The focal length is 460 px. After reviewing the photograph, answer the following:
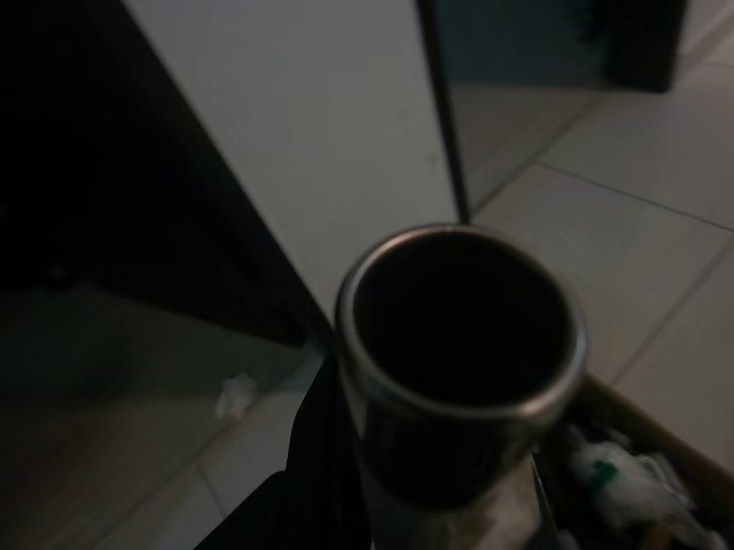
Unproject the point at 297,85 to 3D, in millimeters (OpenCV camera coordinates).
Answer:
(-60, -161, 376)

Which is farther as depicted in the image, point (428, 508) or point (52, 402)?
point (52, 402)

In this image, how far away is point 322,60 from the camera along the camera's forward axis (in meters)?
0.378

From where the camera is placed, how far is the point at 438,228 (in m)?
0.074

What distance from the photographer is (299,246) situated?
1.556 feet

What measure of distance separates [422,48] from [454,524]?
45.5 centimetres

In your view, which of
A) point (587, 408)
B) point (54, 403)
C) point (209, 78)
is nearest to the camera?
point (209, 78)

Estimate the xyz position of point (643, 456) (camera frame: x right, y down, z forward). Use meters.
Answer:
(0.240, 0.155, 0.404)

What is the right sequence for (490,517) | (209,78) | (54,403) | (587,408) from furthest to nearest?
(54,403)
(587,408)
(209,78)
(490,517)

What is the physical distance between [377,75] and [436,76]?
0.261 feet

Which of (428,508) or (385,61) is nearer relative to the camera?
(428,508)

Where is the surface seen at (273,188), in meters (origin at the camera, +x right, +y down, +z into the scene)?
(-0.088, -0.083, 0.417)

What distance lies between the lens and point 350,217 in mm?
496

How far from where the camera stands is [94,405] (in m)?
0.852

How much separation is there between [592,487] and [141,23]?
0.484 meters

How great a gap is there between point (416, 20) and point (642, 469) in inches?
17.25

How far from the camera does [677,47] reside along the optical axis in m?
0.889

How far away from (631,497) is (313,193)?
1.243 feet

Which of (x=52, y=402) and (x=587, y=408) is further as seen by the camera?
(x=52, y=402)

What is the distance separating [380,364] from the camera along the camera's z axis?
0.249 feet

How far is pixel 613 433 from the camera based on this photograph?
17.24 inches

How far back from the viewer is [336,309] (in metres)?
0.063

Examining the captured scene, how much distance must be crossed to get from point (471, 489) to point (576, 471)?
1.345 ft
